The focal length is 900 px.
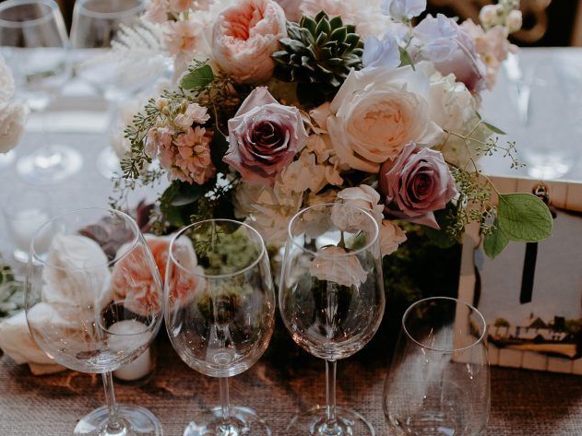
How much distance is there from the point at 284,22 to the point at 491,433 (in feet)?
1.71

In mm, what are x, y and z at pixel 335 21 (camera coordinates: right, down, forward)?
(47, -210, 954)

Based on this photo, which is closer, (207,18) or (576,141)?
(207,18)

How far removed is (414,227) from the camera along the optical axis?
118 cm

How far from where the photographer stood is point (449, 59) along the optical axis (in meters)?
1.00

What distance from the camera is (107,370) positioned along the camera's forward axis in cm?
96

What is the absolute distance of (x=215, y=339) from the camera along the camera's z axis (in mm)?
899

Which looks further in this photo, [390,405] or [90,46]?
[90,46]

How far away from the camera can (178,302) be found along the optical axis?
0.88m

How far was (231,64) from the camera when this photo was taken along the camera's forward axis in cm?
94

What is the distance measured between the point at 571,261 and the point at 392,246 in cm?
26

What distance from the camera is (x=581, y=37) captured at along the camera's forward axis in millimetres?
2129

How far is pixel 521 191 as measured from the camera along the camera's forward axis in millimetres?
1047

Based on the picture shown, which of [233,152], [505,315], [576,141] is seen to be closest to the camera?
[233,152]

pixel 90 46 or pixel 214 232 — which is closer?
pixel 214 232

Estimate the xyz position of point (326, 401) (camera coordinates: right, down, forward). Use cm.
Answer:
(4, 21, 105)

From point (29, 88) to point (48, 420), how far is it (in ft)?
2.12

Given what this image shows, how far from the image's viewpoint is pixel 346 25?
3.19 ft

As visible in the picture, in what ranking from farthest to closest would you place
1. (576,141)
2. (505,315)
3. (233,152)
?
(576,141) → (505,315) → (233,152)

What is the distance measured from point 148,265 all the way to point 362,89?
280 millimetres

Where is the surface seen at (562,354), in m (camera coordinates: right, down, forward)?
(0.33, 0.17, 1.10)

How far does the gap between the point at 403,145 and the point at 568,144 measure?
0.67 meters

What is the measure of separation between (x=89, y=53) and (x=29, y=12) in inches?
5.7
